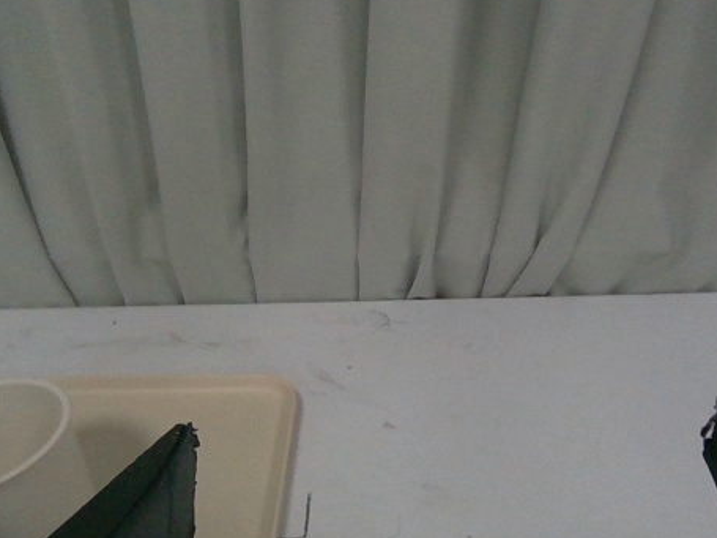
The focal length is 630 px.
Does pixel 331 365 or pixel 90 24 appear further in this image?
pixel 331 365

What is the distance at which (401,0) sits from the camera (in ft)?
1.478

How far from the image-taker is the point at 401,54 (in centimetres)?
47.1

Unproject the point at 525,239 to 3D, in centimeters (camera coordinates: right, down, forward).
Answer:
(15.5, -2.8, 58.1)

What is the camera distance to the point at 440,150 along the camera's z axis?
1.685ft

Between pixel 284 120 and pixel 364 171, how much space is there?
0.078 meters

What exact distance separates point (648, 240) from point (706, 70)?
0.533 ft

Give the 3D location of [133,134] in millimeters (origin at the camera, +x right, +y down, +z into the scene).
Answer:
(-184, -109, 520)

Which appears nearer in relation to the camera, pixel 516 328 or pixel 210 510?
pixel 210 510

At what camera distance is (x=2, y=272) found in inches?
23.74

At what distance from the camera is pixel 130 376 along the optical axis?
1.708ft

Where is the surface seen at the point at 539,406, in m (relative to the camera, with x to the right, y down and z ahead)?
(0.146, 0.110, 0.498)

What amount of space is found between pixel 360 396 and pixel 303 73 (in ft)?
0.852

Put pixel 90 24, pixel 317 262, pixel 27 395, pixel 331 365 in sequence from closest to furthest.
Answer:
pixel 27 395 → pixel 90 24 → pixel 331 365 → pixel 317 262

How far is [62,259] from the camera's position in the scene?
595 millimetres

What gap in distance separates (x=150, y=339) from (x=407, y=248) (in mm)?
252

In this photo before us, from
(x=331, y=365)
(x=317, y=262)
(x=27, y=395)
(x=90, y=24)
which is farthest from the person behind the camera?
(x=317, y=262)

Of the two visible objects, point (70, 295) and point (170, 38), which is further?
point (70, 295)

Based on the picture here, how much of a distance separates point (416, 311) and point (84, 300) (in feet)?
1.091

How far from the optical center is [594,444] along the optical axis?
1.510 feet

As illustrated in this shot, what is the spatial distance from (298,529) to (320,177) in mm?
283

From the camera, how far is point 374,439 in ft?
1.537

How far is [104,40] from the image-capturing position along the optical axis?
1.555 ft
